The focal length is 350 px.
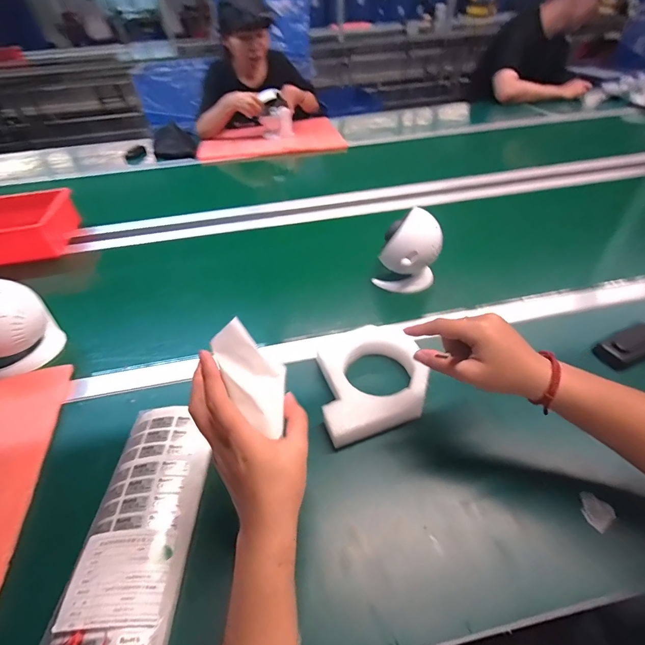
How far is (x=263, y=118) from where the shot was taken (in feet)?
4.26

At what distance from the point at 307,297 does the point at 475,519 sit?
48.6cm

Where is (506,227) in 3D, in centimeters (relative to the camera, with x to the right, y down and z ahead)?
(84.5, -43.5, 159.6)

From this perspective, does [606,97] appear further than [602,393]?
Yes

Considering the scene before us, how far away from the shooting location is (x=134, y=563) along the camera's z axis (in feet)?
1.10

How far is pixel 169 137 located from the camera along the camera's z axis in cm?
123.4

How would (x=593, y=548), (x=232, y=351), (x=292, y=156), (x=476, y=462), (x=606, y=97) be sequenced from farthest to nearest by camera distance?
1. (x=606, y=97)
2. (x=292, y=156)
3. (x=476, y=462)
4. (x=593, y=548)
5. (x=232, y=351)

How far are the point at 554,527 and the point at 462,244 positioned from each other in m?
1.66

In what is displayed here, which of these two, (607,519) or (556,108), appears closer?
(607,519)

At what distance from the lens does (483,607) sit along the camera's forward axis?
32.1 centimetres

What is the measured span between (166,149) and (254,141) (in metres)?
0.32

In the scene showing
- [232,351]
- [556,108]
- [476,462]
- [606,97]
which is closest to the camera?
[232,351]

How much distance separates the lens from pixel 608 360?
0.50 meters

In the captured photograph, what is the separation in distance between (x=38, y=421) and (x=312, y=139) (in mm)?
1259

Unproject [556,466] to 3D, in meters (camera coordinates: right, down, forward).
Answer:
(0.296, 0.183, 0.440)

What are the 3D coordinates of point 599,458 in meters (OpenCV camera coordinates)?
(0.323, 0.159, 0.405)

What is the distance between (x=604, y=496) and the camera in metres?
0.38

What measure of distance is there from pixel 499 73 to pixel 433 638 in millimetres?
1886

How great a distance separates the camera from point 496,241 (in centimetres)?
170.6

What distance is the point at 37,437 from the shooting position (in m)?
0.46

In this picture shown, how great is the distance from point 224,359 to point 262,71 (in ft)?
4.72

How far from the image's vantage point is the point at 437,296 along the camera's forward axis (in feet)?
7.13

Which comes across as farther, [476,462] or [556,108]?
[556,108]
